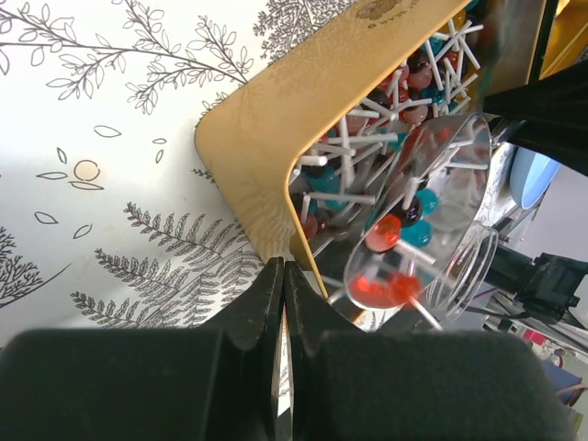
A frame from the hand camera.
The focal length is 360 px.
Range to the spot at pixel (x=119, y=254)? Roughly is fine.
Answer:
13 centimeters
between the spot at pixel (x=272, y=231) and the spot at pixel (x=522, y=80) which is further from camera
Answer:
the spot at pixel (x=522, y=80)
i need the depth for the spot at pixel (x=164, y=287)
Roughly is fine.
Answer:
16 centimeters
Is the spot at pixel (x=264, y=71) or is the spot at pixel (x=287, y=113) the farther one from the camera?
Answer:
the spot at pixel (x=264, y=71)
